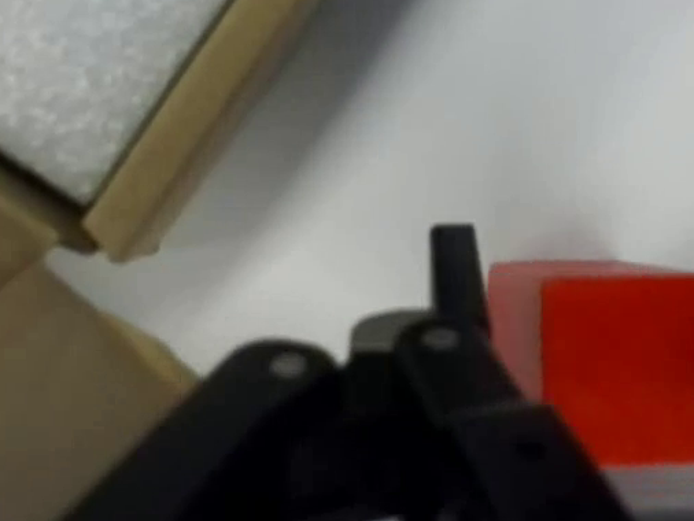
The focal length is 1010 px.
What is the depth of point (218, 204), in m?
0.210
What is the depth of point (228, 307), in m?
0.209
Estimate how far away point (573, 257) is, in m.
0.216
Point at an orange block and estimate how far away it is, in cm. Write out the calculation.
Position in the image: (635, 374)
Edge pixels: (632, 276), (636, 465)
Size in the image = √((636 − 632)² + (465 − 276)²) = 189 px
Physical size ≈ 2.9 cm
Depth = focal length × physical size ÷ size in the image = 1010 × 2.9 ÷ 189 = 15.5 cm
